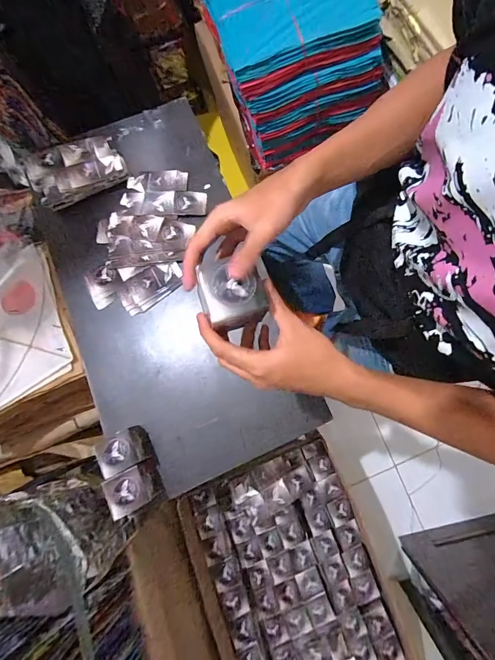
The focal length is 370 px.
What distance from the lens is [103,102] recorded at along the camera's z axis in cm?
139.5

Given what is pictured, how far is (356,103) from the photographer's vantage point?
3.024ft

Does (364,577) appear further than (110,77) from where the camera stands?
No

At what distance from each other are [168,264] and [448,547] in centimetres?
129.3

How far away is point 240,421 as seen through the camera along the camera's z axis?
72.0 cm

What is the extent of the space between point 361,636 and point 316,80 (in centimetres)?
138.6

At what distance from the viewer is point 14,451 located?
3.723ft

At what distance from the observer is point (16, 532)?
1.640 ft

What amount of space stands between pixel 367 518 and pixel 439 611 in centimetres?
29.4

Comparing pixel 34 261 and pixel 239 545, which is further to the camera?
pixel 239 545

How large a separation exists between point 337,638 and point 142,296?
0.957 m

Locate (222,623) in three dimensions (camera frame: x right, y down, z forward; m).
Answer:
(-0.047, 0.655, 0.953)

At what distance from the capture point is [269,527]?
1.054 m

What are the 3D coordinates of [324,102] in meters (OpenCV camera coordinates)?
(0.213, -0.626, 0.902)

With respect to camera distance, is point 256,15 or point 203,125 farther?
point 203,125

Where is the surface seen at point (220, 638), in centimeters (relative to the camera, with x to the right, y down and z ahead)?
(-5.0, 67.5, 93.8)

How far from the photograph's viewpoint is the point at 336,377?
36.7 cm

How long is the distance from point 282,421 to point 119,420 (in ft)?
0.965

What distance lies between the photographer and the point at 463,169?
21.6cm

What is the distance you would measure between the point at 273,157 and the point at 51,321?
76.0 cm

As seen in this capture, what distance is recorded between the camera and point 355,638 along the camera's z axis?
990 millimetres

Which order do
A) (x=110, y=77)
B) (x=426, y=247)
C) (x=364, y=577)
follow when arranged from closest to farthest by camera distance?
(x=426, y=247) → (x=364, y=577) → (x=110, y=77)

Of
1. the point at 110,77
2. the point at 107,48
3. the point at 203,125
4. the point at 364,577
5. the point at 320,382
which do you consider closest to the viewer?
the point at 320,382
